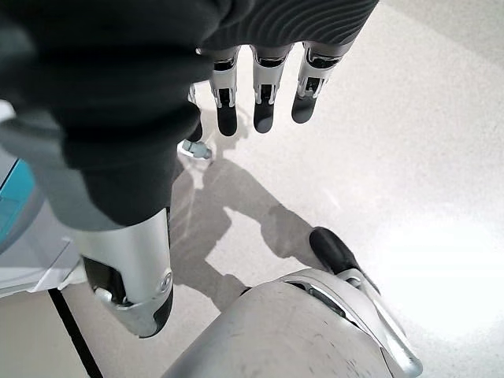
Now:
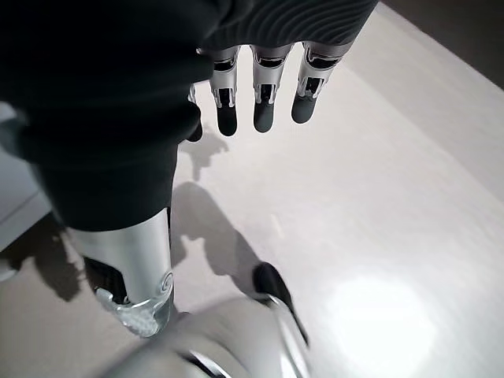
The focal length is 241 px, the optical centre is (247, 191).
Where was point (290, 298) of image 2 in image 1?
[353, 256]
